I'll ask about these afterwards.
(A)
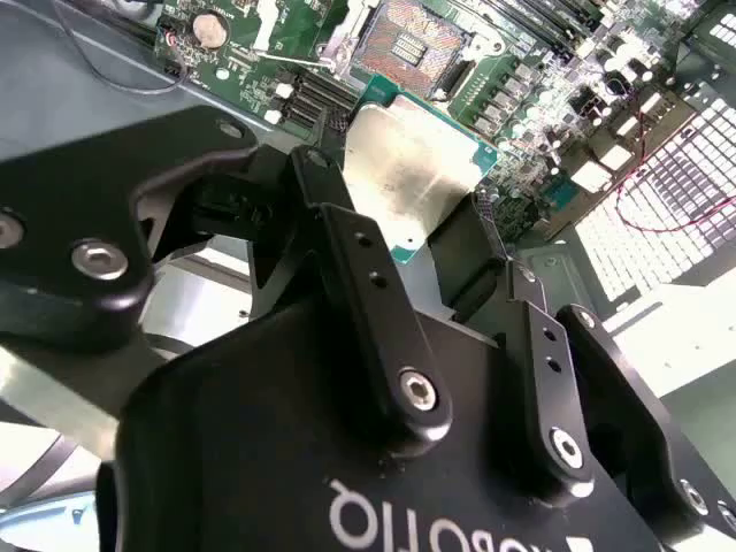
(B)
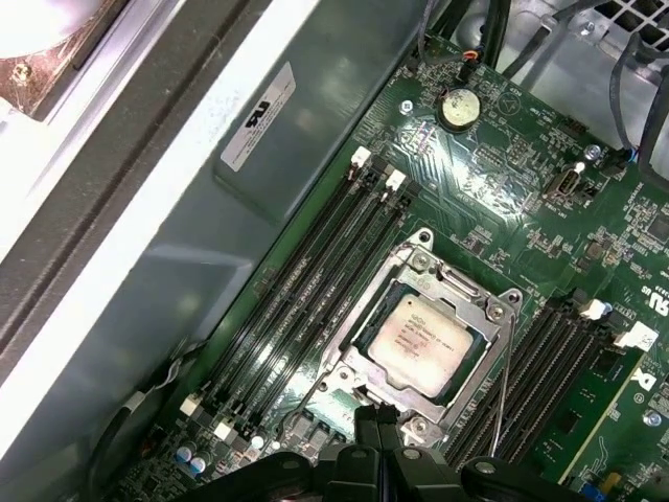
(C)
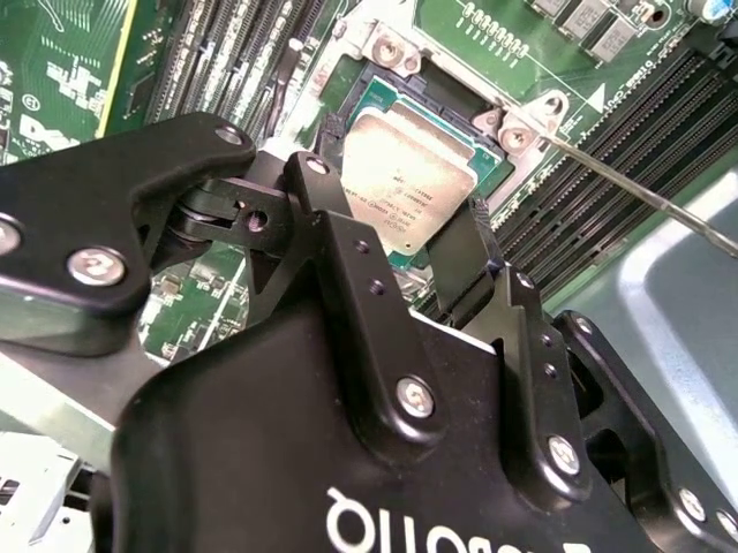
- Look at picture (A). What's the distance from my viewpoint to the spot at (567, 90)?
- ~30.0 cm.
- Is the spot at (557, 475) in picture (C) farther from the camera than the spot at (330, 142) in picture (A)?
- No.
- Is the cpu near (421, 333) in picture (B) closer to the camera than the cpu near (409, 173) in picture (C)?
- No.
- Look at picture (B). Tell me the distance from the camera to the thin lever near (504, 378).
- ~20.4 cm.
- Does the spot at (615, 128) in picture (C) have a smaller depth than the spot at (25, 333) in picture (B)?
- No.
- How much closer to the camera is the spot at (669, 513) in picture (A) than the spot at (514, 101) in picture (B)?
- 13.1 cm.
